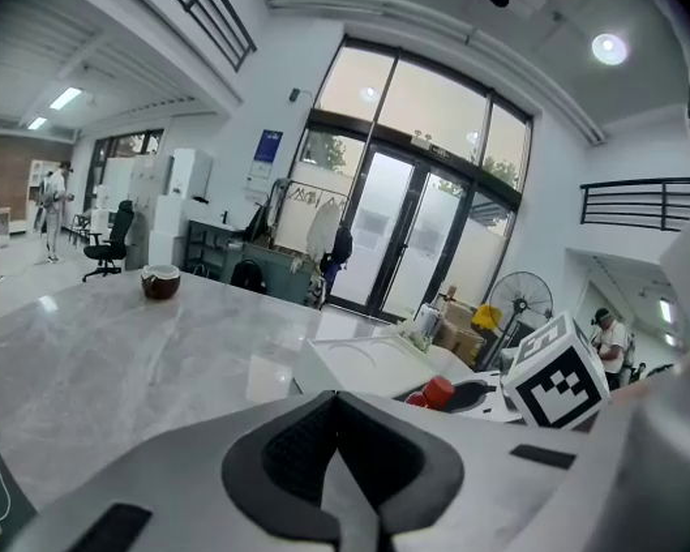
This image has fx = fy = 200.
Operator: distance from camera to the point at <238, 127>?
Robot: 2.27 m
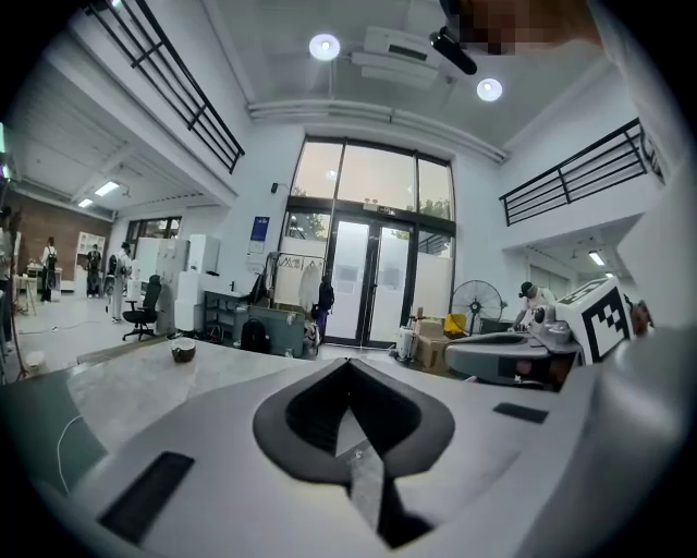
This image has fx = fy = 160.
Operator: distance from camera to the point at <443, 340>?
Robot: 2.28 m
